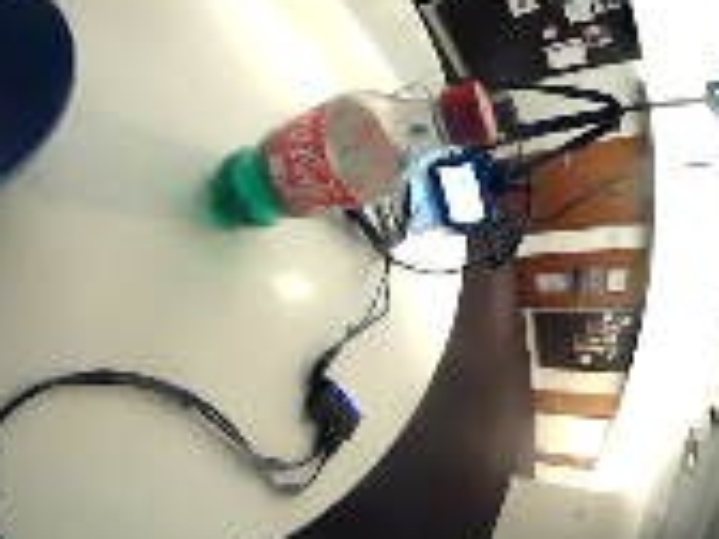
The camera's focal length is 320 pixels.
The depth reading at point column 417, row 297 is 519 mm.
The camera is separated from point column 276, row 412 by 293 mm.
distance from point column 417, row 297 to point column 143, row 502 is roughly 447 mm
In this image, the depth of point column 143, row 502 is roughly 185 mm.
